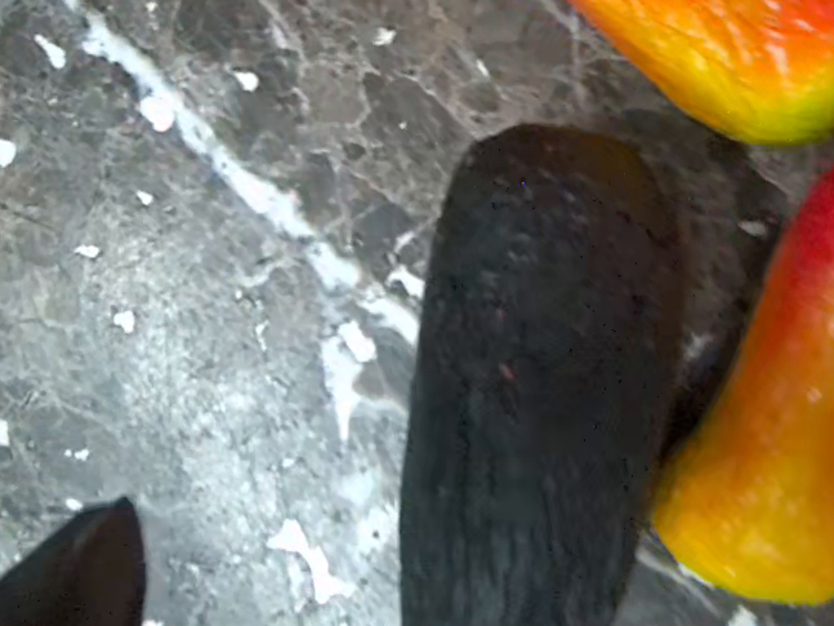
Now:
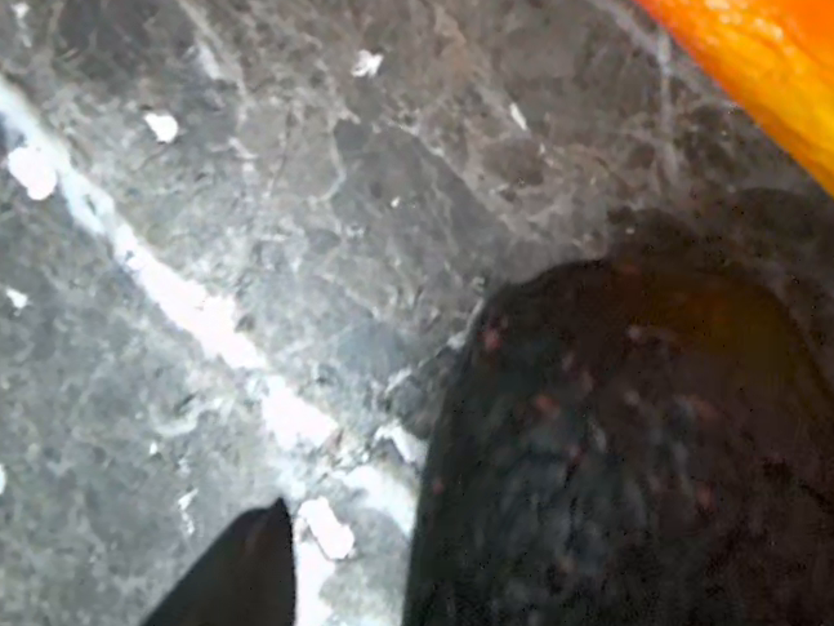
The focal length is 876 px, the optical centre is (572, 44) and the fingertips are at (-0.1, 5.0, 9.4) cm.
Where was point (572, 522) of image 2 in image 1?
[515, 236]
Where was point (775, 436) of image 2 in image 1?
[624, 200]
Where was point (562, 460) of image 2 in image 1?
[509, 205]
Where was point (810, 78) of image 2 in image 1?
[647, 18]
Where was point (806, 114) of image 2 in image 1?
[647, 40]
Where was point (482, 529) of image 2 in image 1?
[465, 250]
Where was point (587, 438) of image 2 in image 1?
[521, 192]
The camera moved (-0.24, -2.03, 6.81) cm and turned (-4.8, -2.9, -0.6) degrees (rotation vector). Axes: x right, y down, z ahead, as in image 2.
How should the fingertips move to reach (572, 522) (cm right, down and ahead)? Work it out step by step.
Match in image 1: (515, 236)
Lens distortion: small
Without the rotation = (515, 236) rotated by (4.8, 2.9, 0.6) degrees = (558, 160)
Shift in y = 160 - 522 = -362 px
Pixels from centre = 160 - 44 = 116 px
Depth = (focal length * move down - pixels from centre * move ahead) / shift = (876 * (-2.03) - 116 * 6.81) / (-362) = (-1778.28 - 789.96) / (-362) = -2568.24 / (-362) = 7.1 cm
Right of the camera ~ 0.0 cm
Down from the camera ~ 3.6 cm
Offset = (right, down, depth) - fingertips = (0.0, 3.6, 7.1) - (-0.1, 5.0, 9.4) = (0.1, -1.4, -2.3) cm
Is that point where the fingertips would close? no
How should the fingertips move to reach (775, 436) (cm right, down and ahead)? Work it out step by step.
Match in image 1: (624, 200)
Lens distortion: small
Without the rotation = (624, 200) rotated by (4.8, 2.9, 0.6) degrees = (667, 126)
Shift in y = 126 - 436 = -310 px
Pixels from centre = 126 - 44 = 82 px
Depth = (focal length * move down - pixels from centre * move ahead) / shift = (876 * (-2.03) - 82 * 6.81) / (-310) = (-1778.28 - 558.42) / (-310) = -2336.7 / (-310) = 7.5 cm
Right of the camera ~ 1.8 cm
Down from the camera ~ 3.2 cm
Offset = (right, down, depth) - fingertips = (1.8, 3.2, 7.5) - (-0.1, 5.0, 9.4) = (1.9, -1.8, -1.9) cm
Is that point where the fingertips would close? no
